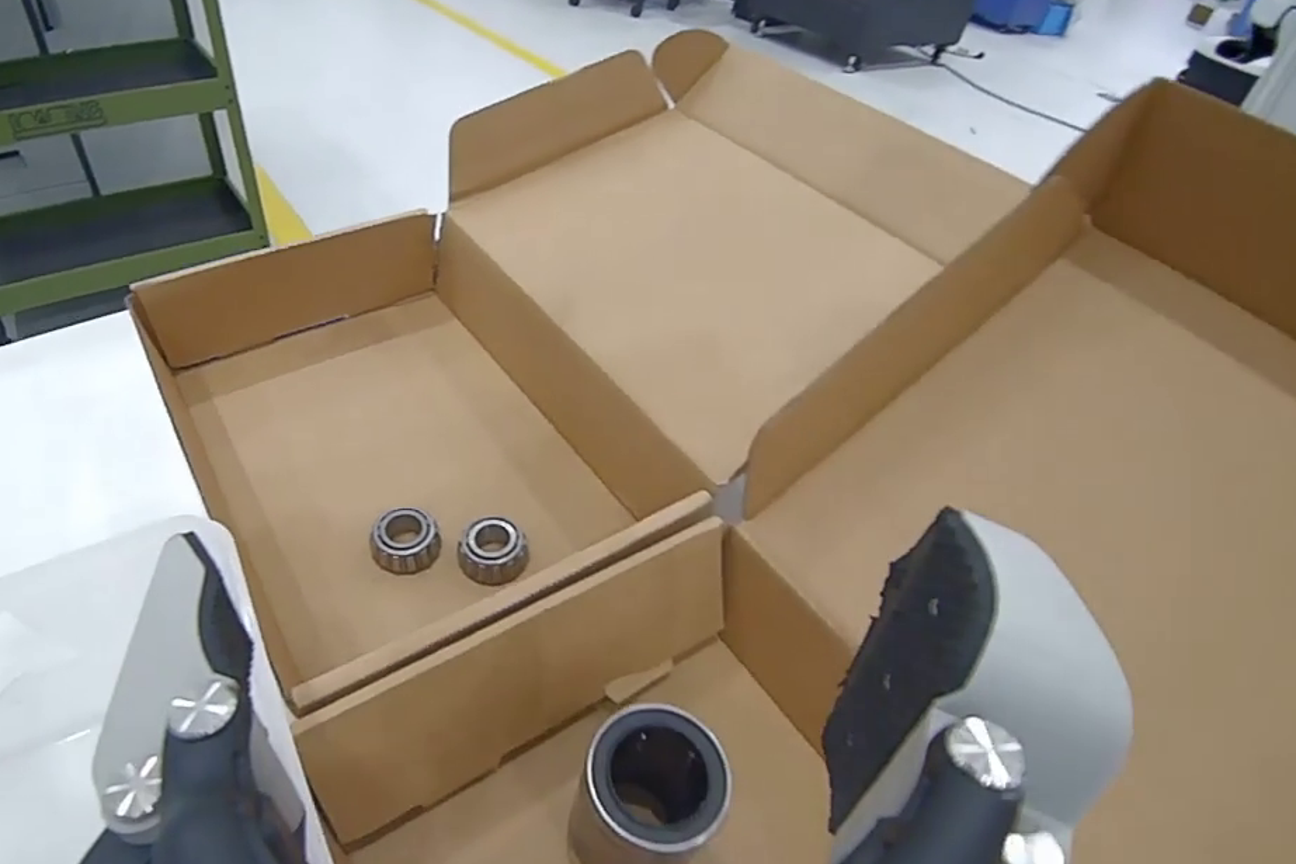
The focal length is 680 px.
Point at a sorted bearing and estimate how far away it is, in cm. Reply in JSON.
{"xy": [493, 547], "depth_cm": 37.0}
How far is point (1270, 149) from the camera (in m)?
0.20
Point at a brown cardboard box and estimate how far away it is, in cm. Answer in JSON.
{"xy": [1205, 372], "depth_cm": 23.6}
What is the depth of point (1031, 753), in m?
0.07
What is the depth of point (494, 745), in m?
0.29
